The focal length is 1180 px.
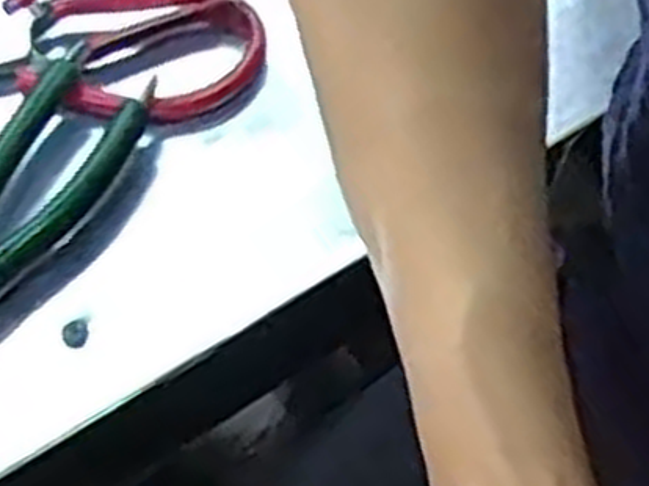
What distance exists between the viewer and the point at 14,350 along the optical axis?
0.435 metres

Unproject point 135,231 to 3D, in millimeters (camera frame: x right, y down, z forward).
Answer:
(-76, -5, 469)

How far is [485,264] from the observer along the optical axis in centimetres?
28.5

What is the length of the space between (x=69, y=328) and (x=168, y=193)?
74mm

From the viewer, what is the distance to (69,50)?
522 mm

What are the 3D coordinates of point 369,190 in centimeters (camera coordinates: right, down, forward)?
(1.2, -1.4, 31.6)

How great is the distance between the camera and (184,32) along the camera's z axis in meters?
0.529

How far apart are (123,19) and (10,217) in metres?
0.115

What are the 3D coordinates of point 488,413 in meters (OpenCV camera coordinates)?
(0.038, 0.039, 0.272)

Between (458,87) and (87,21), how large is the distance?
26.9 cm

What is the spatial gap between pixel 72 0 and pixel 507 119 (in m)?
0.285

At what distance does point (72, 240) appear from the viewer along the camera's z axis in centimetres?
46.3

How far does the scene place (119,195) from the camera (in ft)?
1.558

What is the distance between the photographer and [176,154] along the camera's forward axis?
1.601 feet

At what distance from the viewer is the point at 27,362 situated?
434mm

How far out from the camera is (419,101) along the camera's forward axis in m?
0.304
